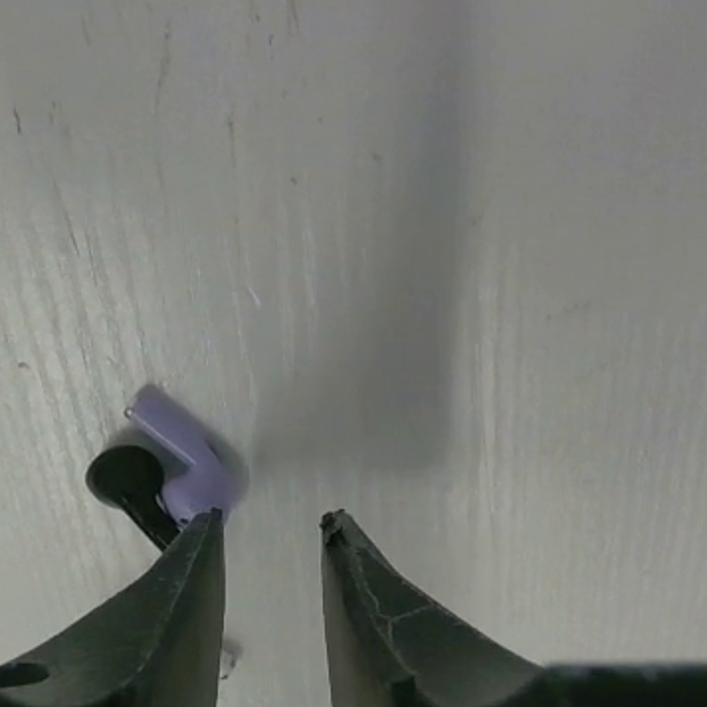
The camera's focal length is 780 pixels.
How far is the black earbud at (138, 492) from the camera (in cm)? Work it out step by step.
Real size ≈ 1.3 cm
Endpoints: (125, 510), (161, 465)
Size in the image = √((161 - 125)² + (510 - 465)²) = 58 px
Depth = focal length × real size / size in the image = 780 × 1.3 / 58 = 17.5 cm
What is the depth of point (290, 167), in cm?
14.1
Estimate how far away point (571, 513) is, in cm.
16.3
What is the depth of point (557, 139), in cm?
13.5
